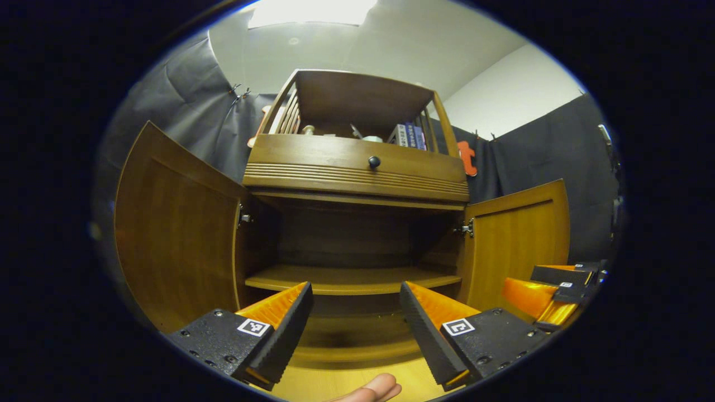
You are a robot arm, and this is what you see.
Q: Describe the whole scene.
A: A wooden cabinet stands with both of its doors open, showing a shelf inside, with a drawer and an open compartment holding some items above. Black and orange gripper jaws reach in from the lower part of the view. Dark sheets hang around the cabinet, and a bright light is on the ceiling.
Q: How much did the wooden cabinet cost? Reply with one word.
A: Unknown
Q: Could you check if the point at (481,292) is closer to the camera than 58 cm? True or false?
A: true
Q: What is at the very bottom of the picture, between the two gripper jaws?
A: It is part of a person's hand, with the fingers showing.
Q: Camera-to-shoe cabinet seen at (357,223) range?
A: about 67.6 cm
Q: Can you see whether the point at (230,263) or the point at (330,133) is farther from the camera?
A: the point at (330,133)
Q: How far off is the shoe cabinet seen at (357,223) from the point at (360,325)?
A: about 45.4 cm
